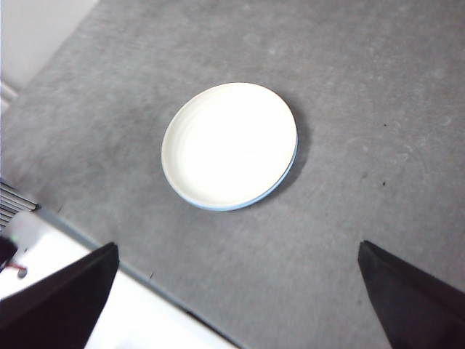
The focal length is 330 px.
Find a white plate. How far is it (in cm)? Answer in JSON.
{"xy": [229, 145], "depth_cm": 49.2}
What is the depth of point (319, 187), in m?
0.434
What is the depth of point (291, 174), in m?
0.454
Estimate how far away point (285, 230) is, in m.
0.422
